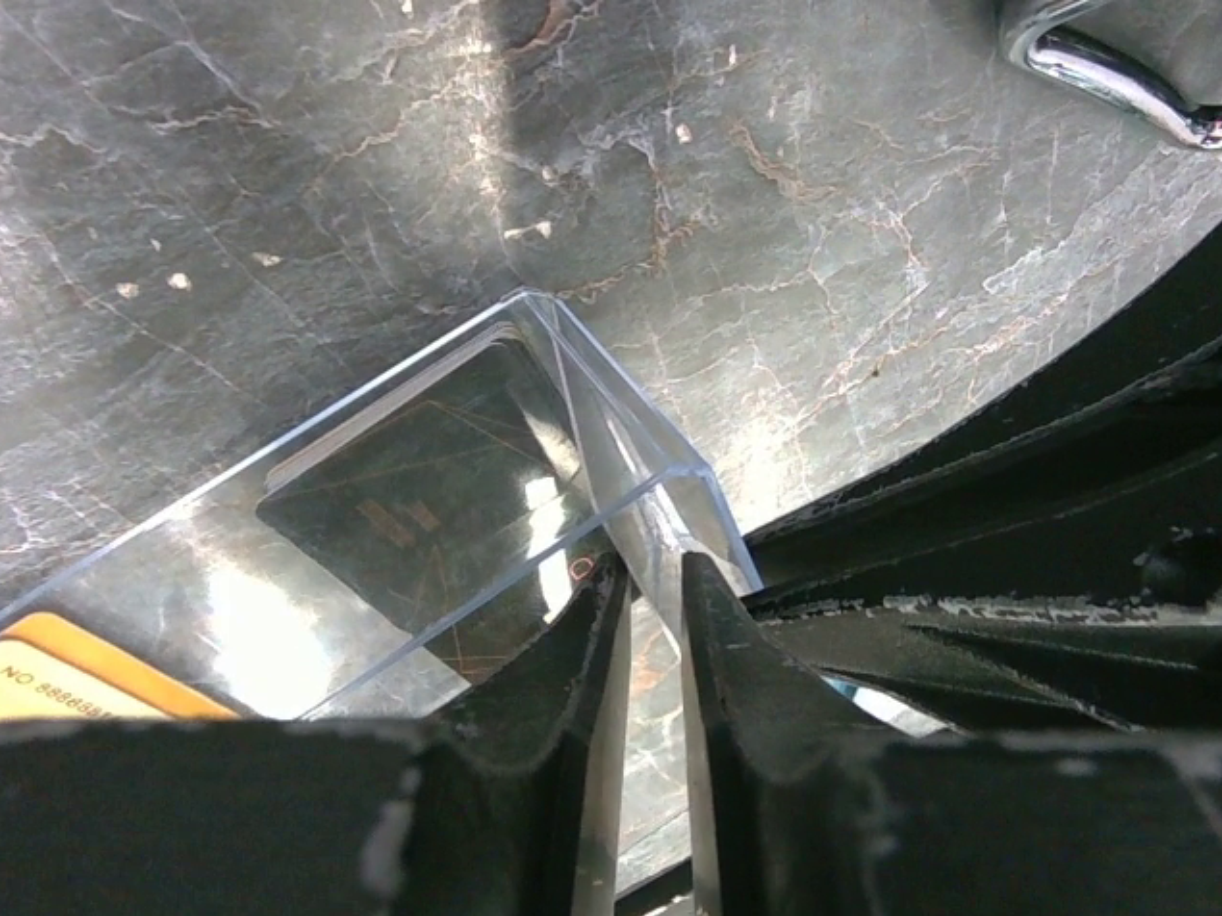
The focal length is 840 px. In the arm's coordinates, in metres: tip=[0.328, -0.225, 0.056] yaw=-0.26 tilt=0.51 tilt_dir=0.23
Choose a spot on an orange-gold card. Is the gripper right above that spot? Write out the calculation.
Orange-gold card: at (49, 672)
Spot straight below the gripper: (567, 444)
Offset right in the image ~ -0.106 m
Offset up in the image ~ -0.022 m
Image right, in the arm's axes = (cos(yaw), sin(yaw)) = (cos(-0.26), sin(-0.26)) = (0.966, -0.257)
Image up, in the arm's axes = (-sin(yaw), cos(yaw)) = (0.257, 0.966)
Move = offset right * image right + offset up * image up = -0.106 * (0.966, -0.257) + (-0.022) * (0.257, 0.966) = (-0.108, 0.006) m
Target = tip + move = (0.328, -0.225) + (-0.108, 0.006) = (0.220, -0.219) m
Distance to move = sqrt((-0.108)**2 + 0.006**2) = 0.108 m
Lined up (within 0.02 m)? 0.108 >= 0.02, so no
